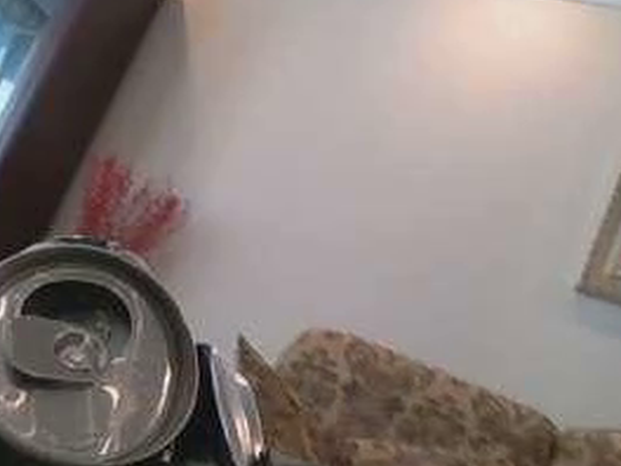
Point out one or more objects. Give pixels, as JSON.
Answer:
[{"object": "dark drink can", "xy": [76, 382]}]

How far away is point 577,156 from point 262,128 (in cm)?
99.4

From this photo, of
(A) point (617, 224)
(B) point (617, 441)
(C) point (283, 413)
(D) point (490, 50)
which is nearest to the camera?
(C) point (283, 413)

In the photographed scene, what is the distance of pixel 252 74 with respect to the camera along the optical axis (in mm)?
3205

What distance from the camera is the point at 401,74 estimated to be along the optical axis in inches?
119.99

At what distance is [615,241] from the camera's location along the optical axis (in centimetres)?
265.7

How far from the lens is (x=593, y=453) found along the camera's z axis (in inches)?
87.78

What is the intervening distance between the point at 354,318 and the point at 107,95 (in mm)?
1245

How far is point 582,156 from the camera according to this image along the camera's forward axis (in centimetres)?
278.2

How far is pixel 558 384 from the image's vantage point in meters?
2.55

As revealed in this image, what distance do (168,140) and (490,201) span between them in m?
1.12

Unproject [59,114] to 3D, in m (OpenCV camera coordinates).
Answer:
(-0.853, -0.405, 3.069)

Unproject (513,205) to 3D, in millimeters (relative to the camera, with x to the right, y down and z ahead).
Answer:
(583, -76, 2776)

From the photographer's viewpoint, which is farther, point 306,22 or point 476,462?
point 306,22

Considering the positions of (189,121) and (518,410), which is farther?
(189,121)

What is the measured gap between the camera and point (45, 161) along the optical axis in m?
3.07

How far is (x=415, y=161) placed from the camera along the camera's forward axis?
291.4 cm

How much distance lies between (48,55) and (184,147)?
1.807 feet
